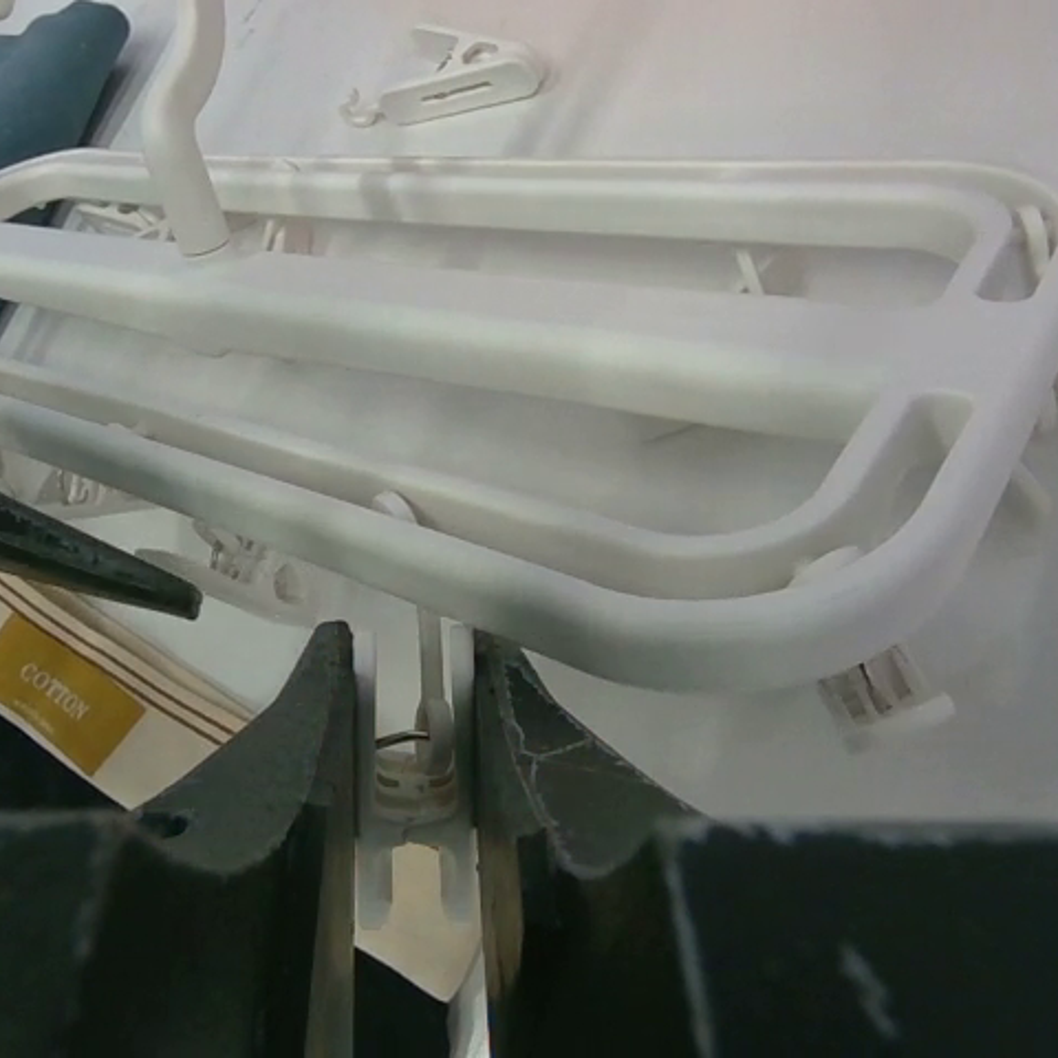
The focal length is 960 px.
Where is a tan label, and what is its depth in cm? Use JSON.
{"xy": [40, 682], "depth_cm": 26.8}
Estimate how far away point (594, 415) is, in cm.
23.2
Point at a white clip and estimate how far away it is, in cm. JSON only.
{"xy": [490, 71], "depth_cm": 28.8}
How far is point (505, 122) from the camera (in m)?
0.288
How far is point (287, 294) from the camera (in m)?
0.207
